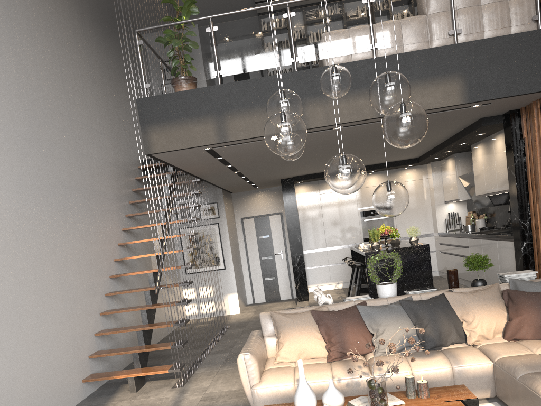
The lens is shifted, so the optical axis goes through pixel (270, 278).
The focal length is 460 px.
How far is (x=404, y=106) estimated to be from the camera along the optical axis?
235 cm

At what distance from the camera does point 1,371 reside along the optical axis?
4.09 metres

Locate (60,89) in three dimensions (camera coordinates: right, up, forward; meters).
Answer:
(-2.64, 2.37, 5.81)

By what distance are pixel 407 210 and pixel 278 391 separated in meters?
6.68

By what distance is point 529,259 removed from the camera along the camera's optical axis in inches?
221

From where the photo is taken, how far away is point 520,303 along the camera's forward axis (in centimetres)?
413

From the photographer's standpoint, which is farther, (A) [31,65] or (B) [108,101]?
(B) [108,101]

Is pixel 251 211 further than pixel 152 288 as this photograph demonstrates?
Yes

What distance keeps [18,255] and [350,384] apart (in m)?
3.40

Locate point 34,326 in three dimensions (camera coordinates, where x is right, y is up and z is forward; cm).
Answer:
(-237, -48, 464)

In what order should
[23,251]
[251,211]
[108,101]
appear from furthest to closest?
[251,211] → [108,101] → [23,251]

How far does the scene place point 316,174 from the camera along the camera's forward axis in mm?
9135

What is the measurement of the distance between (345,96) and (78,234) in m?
3.59

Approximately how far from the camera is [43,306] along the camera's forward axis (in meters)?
4.84

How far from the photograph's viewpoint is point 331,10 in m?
4.83

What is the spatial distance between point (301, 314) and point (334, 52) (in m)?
2.78

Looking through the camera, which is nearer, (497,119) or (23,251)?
(23,251)

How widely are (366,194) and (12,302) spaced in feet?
23.2

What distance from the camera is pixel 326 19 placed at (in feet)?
15.9

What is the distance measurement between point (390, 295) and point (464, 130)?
297 centimetres

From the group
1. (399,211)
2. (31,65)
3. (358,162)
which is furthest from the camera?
(31,65)

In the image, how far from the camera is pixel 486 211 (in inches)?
321

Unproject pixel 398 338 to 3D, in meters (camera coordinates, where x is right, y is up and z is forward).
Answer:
(1.16, -0.55, 4.21)
